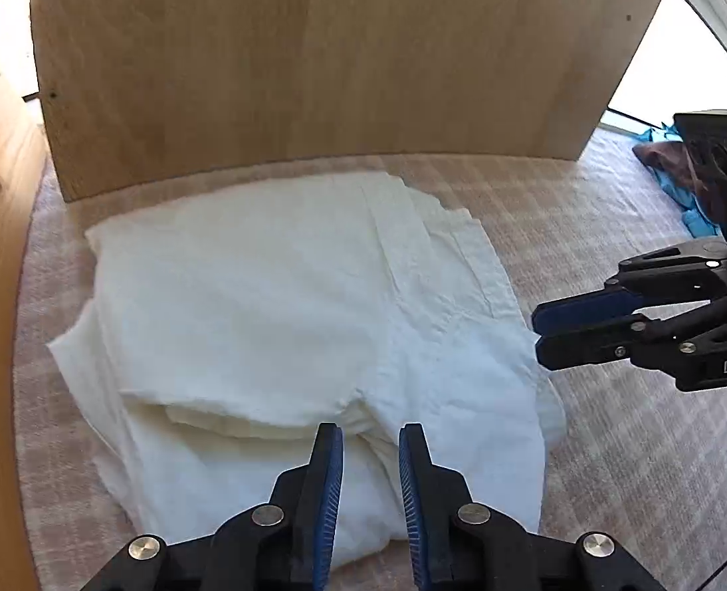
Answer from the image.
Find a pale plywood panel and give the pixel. (325, 24)
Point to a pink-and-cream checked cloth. (611, 476)
